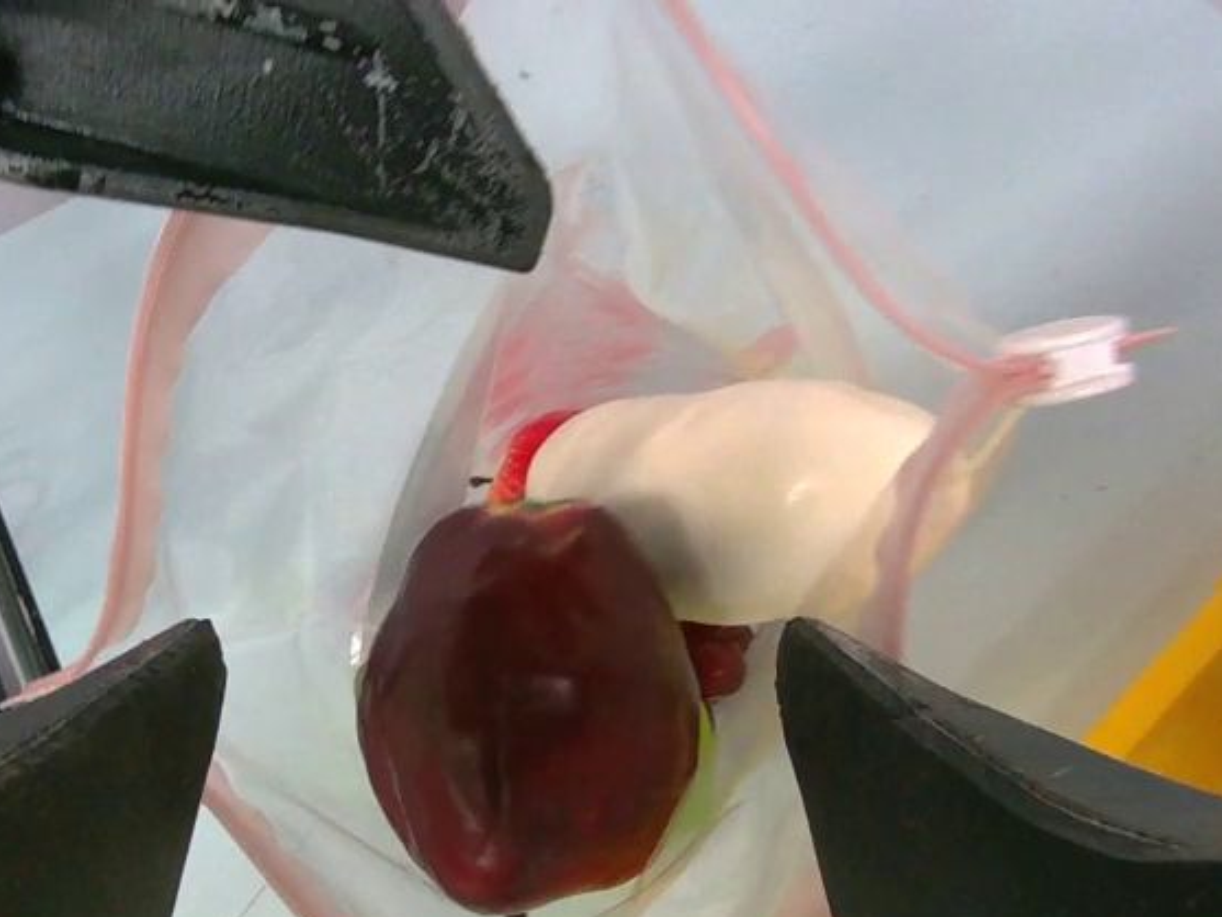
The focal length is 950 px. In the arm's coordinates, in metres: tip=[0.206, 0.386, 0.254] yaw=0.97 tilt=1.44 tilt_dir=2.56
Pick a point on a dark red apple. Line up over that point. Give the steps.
Dark red apple: pixel (529, 692)
Going straight down, the gripper lands at: (519, 698)
Error right in the image ≈ 0.002 m
Error up in the image ≈ 0.001 m
Image right, in the arm's axes = (cos(yaw), sin(yaw)) = (cos(0.97), sin(0.97)) = (0.565, 0.825)
Image up, in the arm's axes = (-sin(yaw), cos(yaw)) = (-0.825, 0.565)
Move = error right × image right + error up × image up = 0.002 × (0.565, 0.825) + 0.001 × (-0.825, 0.565) = (0.000, 0.002) m
Goal = tip + move = (0.206, 0.386) + (0.000, 0.002) = (0.206, 0.388) m
Distance to move = √(0.000² + 0.002²) = 0.002 m
Lined up before moving (within 0.02 m)? 0.002 < 0.02, so yes
